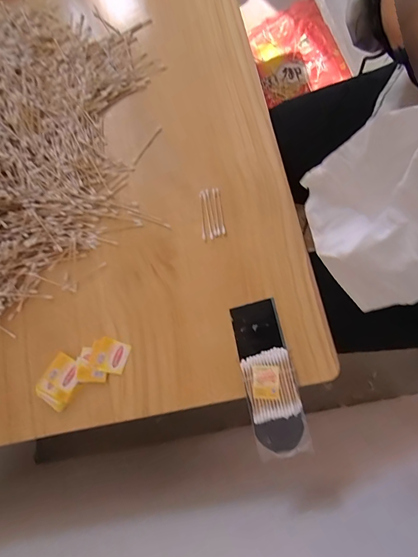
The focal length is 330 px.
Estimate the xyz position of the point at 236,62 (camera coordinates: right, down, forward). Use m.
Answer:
(0.046, -0.350, 0.525)

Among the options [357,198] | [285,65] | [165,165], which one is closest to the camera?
[357,198]

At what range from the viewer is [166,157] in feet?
1.658

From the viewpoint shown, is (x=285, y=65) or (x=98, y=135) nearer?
(x=98, y=135)

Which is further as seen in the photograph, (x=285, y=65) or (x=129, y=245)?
(x=285, y=65)

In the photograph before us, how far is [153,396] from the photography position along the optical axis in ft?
1.402

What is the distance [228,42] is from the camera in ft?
1.762

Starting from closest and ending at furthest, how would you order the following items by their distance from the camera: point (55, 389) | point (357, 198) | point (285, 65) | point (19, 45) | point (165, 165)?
point (357, 198), point (55, 389), point (165, 165), point (19, 45), point (285, 65)

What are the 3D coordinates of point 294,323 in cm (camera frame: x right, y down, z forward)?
(11.2, 5.9, 42.7)

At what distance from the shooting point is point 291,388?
38.7cm

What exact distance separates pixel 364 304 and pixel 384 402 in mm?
675

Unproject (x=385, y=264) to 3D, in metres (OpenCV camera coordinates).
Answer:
(0.126, -0.010, 0.228)

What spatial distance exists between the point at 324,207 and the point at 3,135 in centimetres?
49.4

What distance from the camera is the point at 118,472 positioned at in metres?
0.910

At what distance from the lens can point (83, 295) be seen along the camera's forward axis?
0.471 metres

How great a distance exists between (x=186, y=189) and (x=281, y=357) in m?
0.274

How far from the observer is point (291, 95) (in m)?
1.089

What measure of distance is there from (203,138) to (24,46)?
37.3cm

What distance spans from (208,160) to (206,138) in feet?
0.129

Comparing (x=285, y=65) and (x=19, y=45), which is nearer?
(x=19, y=45)

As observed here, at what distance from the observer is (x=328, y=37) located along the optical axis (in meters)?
1.114

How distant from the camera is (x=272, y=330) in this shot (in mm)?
417

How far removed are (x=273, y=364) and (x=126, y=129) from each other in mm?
415
